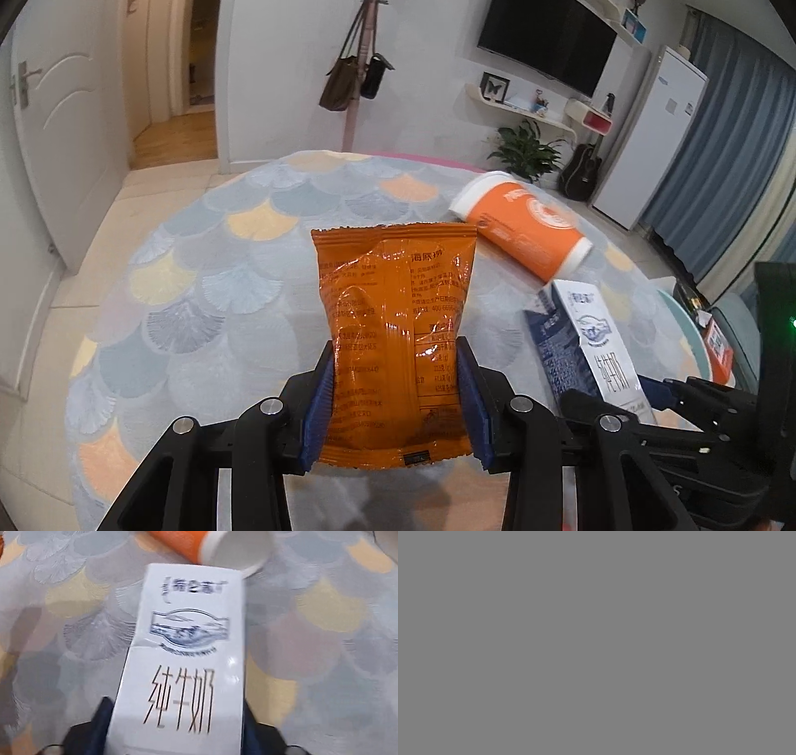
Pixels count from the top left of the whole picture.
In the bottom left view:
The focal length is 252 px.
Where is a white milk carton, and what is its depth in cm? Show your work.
Position in the image: (184, 688)
Opposite edges: (115, 698), (242, 705)
Size in pixels = sqrt((242 - 115)**2 + (705 - 698)**2) = 127 px
Physical size ~ 5.2 cm
Distance from the camera = focal length * physical size / size in pixels = 252 * 5.2 / 127 = 10.3 cm
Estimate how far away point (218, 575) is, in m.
0.127
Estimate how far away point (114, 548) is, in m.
0.207
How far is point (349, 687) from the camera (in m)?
0.126
